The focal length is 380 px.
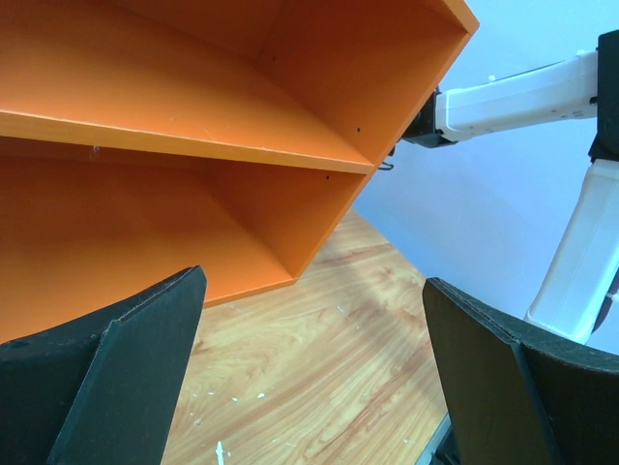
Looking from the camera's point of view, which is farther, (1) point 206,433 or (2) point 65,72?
(1) point 206,433

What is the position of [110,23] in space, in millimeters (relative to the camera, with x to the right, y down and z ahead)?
(-165, -171, 301)

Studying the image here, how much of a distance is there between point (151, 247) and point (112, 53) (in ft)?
0.63

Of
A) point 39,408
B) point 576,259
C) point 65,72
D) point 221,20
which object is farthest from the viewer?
point 221,20

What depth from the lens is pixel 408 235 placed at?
2.675ft

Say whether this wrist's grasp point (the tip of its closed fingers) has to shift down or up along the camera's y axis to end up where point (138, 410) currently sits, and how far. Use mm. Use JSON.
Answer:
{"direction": "down", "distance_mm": 27}

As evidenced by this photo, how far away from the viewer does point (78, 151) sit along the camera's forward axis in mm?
429

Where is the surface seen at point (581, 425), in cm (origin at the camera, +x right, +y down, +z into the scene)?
(4.3, 3.1, 6.1)

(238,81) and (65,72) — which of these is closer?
(65,72)

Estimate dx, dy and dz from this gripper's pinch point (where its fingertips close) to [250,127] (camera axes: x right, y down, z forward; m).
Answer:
(-0.049, -0.102, 0.142)

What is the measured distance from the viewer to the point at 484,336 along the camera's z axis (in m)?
0.10

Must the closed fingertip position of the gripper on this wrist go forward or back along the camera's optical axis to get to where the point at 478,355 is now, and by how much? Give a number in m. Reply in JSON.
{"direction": "back", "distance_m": 0.050}

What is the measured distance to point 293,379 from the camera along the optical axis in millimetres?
373

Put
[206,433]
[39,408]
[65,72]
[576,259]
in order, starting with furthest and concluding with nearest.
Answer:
1. [576,259]
2. [206,433]
3. [65,72]
4. [39,408]

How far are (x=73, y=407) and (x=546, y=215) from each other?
2.466 feet

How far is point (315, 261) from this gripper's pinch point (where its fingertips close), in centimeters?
41.8

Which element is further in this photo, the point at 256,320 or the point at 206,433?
the point at 256,320

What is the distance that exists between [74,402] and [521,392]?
3.54 inches

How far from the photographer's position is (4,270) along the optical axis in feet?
0.94

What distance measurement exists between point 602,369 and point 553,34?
76.9cm

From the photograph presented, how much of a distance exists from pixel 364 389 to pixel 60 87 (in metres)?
0.38

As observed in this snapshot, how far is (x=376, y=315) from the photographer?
0.54 m

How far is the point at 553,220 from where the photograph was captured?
659mm

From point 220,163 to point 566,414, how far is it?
1.757 feet

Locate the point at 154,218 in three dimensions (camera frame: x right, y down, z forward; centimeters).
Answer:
(-18.3, -2.0, 42.7)

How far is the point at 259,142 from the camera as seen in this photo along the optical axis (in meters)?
0.28

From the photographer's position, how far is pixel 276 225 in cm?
49.2
